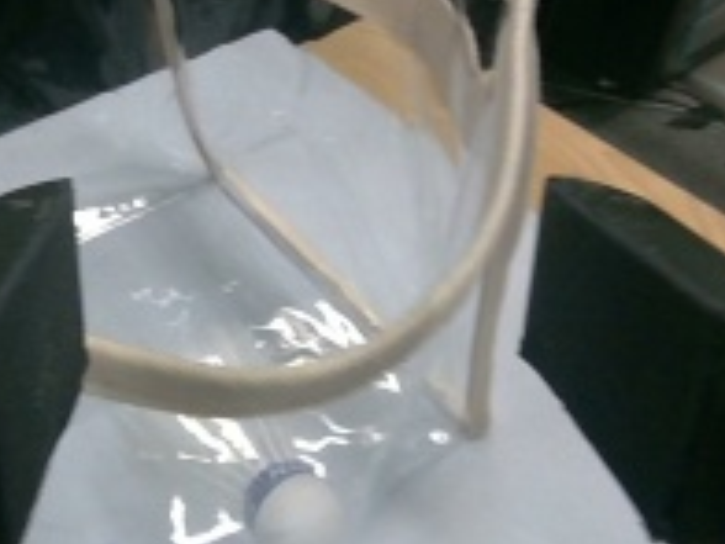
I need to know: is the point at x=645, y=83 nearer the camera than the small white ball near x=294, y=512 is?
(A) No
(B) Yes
(A) No

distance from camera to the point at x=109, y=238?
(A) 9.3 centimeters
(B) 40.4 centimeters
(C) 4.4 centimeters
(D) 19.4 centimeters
(B) 40.4 centimeters

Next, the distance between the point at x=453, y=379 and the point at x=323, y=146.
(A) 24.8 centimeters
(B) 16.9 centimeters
(B) 16.9 centimeters

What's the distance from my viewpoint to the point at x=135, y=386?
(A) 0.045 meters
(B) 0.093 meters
(B) 0.093 meters

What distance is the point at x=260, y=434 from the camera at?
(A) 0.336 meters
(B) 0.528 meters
(A) 0.336 meters

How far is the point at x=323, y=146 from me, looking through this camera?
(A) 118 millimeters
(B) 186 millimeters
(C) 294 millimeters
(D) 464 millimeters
(D) 464 millimeters

